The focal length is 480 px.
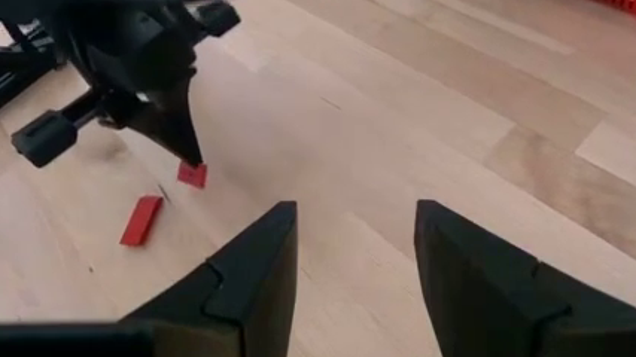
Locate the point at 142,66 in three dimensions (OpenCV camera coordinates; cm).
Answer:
(-10.8, -6.9, 29.1)

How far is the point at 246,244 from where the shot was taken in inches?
3.22

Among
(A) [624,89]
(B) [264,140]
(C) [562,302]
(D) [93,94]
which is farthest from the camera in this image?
(B) [264,140]

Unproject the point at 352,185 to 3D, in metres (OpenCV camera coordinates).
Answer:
(0.028, 0.005, 0.397)

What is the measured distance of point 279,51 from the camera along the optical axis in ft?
1.647

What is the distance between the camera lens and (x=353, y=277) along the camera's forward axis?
14.10 inches

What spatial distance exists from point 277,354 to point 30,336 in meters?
0.053

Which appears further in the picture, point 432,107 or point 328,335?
point 432,107

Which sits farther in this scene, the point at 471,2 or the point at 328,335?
the point at 471,2

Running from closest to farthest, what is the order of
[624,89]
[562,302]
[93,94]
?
[562,302]
[93,94]
[624,89]

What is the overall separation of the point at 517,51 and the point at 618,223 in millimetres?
172

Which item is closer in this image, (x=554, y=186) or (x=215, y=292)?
(x=215, y=292)

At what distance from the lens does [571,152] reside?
14.21 inches

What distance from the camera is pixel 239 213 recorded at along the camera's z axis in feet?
1.356

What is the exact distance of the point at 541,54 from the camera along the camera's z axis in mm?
412

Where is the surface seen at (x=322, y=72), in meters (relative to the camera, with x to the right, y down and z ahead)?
(0.004, -0.105, 0.471)

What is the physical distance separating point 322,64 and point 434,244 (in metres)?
0.403

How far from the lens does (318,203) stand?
0.398m

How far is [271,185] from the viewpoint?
41.8 cm

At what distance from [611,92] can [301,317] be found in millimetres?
296

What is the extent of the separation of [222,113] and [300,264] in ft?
0.602

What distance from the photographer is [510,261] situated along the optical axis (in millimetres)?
76

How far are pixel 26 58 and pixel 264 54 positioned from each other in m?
0.305
